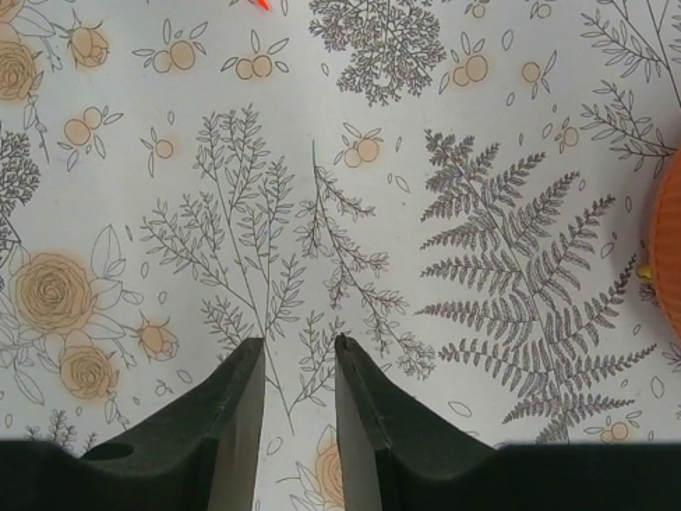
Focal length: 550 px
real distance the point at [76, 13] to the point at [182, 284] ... 133 millimetres.
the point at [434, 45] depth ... 251 millimetres.
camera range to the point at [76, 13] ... 247 millimetres.
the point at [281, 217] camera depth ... 255 millimetres.
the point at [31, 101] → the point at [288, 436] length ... 200 millimetres.
